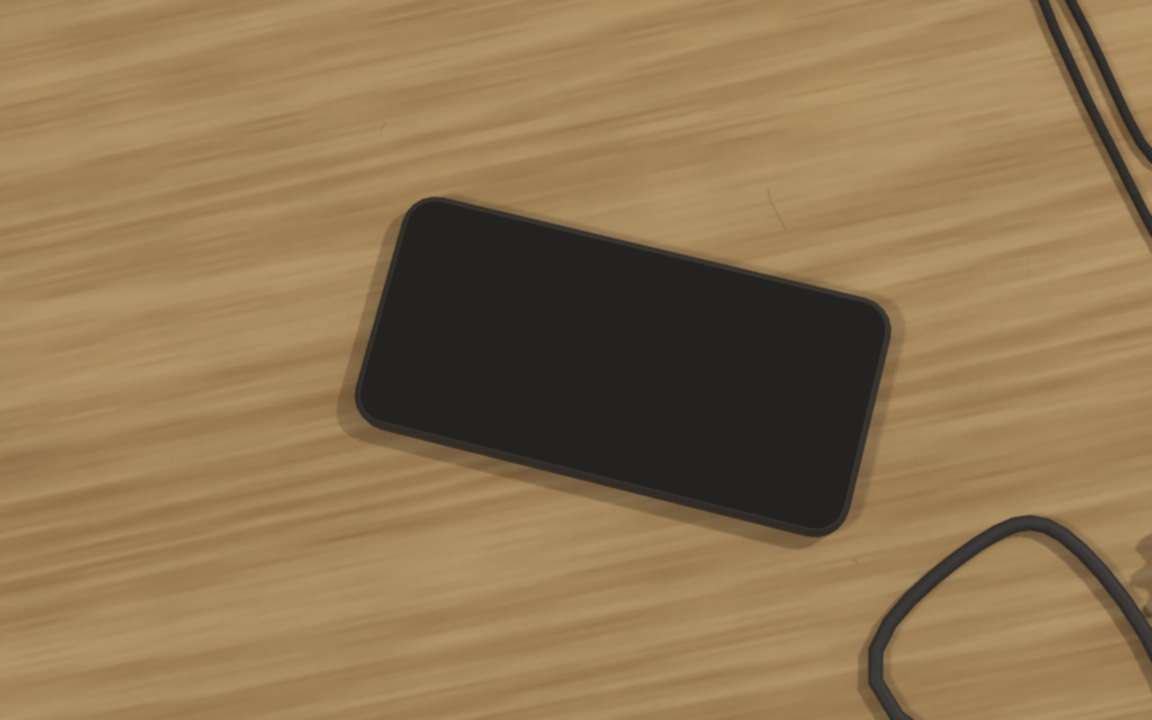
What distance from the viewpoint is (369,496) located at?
67.1 centimetres

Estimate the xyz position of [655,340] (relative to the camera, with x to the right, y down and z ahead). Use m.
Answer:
(0.025, -0.006, 0.666)

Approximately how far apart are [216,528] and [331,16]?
0.558ft

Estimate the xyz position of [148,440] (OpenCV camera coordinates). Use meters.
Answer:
(-0.135, 0.025, 0.679)

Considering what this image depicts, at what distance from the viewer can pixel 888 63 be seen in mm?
687

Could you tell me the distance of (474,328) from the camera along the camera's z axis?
67.0 centimetres

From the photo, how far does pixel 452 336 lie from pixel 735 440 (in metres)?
0.094

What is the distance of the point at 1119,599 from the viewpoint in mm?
646

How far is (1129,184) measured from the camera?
2.201 feet

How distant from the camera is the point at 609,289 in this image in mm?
670

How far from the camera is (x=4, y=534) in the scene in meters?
0.676

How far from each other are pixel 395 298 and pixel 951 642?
201mm

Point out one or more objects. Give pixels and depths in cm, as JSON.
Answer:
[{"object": "phone", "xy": [625, 365], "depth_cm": 66.5}]

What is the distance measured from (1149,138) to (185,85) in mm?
308

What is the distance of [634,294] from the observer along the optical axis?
0.669 m
